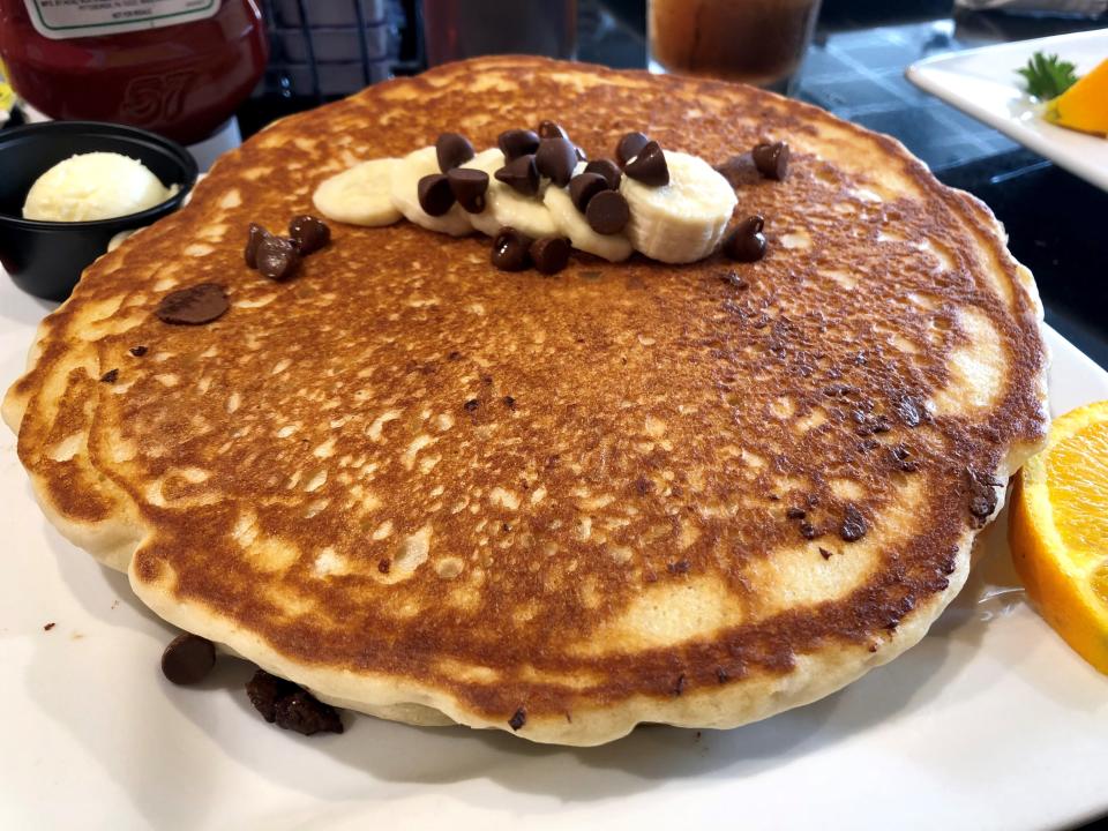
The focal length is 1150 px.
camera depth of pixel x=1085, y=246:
38.3 cm
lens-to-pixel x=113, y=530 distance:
24.4 cm
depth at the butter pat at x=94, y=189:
32.0 cm
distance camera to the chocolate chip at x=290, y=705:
23.0 cm
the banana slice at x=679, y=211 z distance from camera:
28.7 cm
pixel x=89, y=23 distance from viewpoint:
34.6 cm
